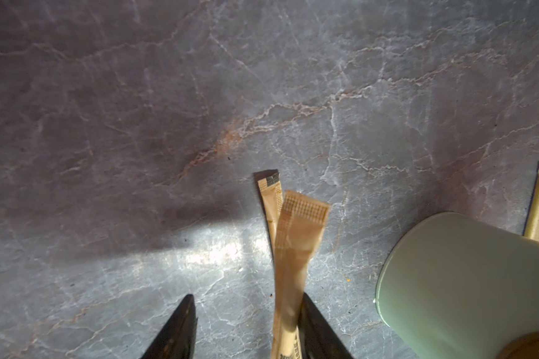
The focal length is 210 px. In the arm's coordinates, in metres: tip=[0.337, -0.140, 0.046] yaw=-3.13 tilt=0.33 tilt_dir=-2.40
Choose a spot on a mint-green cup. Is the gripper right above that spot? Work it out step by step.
Mint-green cup: at (460, 298)
Spot straight below the gripper: (232, 259)
Error right in the image: about 0.124 m
Error up in the image: about -0.015 m
Image right, in the arm's axes = (cos(yaw), sin(yaw)) = (cos(-3.13), sin(-3.13)) = (-1.000, -0.012)
Image up, in the arm's axes = (-sin(yaw), cos(yaw)) = (0.012, -1.000)
Move = error right * image right + error up * image up = 0.124 * (-1.000, -0.012) + (-0.015) * (0.012, -1.000) = (-0.124, 0.014) m
Target = tip + move = (0.337, -0.140) + (-0.124, 0.014) = (0.213, -0.126) m
Length of the move = sqrt((-0.124)^2 + 0.014^2) = 0.125 m
Lined up (within 0.02 m)? 0.125 >= 0.02, so no
